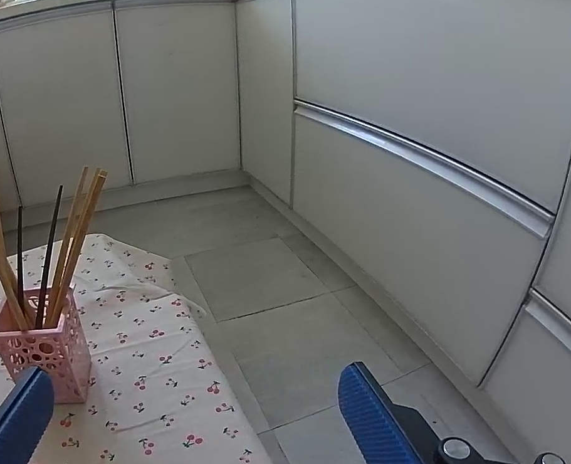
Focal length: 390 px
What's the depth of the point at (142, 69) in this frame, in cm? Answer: 110.8 cm
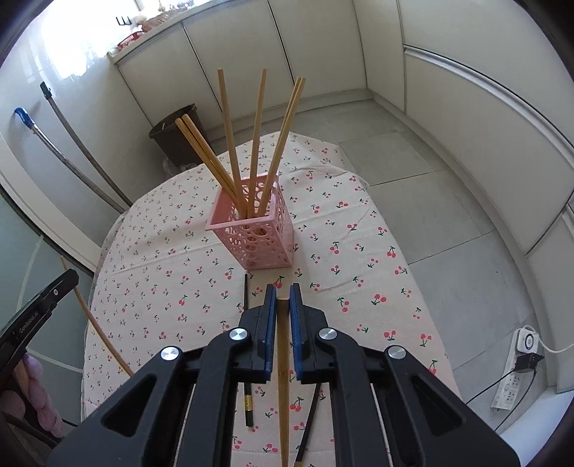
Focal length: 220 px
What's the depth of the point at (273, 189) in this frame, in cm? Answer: 23.3 cm
